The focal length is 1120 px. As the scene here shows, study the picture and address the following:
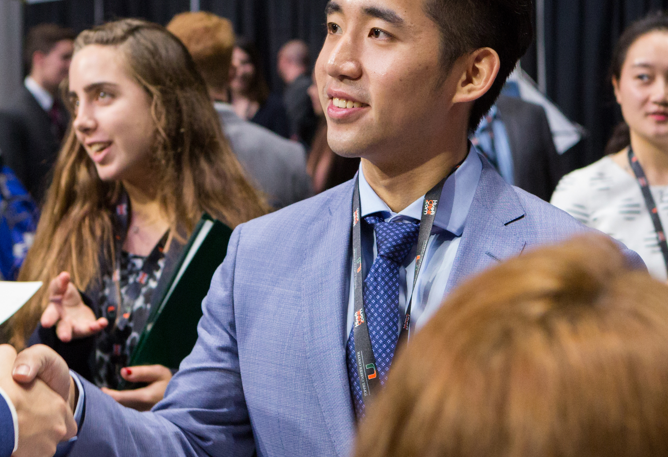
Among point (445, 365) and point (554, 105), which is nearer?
point (445, 365)

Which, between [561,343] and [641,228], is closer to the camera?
[561,343]

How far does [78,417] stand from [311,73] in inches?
233

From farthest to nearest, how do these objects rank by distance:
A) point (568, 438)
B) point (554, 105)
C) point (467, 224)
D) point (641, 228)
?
1. point (554, 105)
2. point (641, 228)
3. point (467, 224)
4. point (568, 438)

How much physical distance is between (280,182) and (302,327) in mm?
2354

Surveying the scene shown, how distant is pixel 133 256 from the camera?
2740mm

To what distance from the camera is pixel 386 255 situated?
5.63 feet

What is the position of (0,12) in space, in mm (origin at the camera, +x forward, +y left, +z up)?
(9261, 2750, 1779)

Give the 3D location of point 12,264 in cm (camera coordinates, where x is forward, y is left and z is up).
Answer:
(400, 113, -12)

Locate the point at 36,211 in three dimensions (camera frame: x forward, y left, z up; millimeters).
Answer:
(4298, 1124, 66)

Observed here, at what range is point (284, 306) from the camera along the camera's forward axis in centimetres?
169

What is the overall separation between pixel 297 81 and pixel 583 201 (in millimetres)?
3570

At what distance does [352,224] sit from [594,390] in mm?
1113

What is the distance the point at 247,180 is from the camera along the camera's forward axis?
9.68ft

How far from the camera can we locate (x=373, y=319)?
167cm

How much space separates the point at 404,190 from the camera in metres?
1.77

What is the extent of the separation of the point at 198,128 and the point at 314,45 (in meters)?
5.52

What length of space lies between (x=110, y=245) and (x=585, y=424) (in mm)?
2243

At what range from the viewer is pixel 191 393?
1733mm

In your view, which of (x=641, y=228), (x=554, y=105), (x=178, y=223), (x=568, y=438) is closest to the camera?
(x=568, y=438)

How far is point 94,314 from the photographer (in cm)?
258

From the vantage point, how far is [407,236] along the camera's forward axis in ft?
5.64

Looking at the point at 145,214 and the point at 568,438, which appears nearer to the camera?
the point at 568,438
